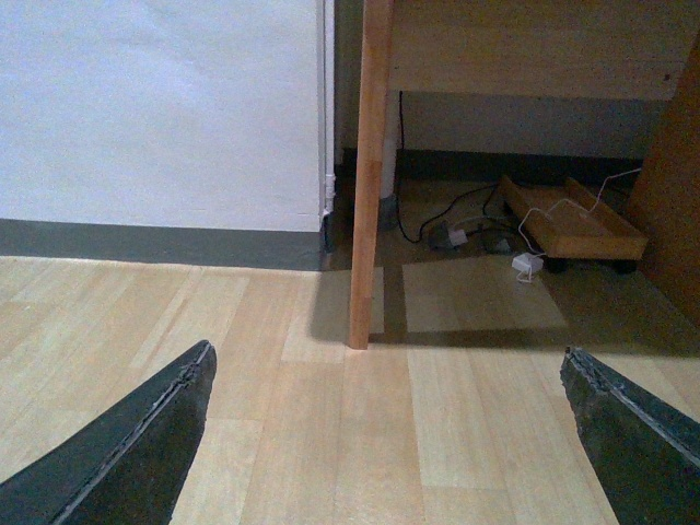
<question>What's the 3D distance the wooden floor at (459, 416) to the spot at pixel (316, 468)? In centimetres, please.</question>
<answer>About 25.3 cm</answer>
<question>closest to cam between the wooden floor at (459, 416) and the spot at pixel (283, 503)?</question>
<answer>The spot at pixel (283, 503)</answer>
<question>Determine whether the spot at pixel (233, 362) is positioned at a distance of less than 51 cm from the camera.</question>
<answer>No</answer>
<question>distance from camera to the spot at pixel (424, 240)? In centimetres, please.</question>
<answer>About 125.7 cm</answer>
